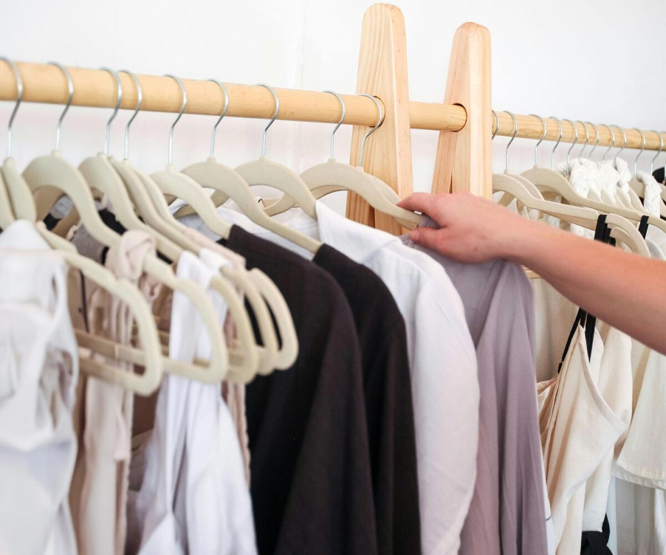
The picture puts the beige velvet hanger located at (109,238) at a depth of 0.862 meters.
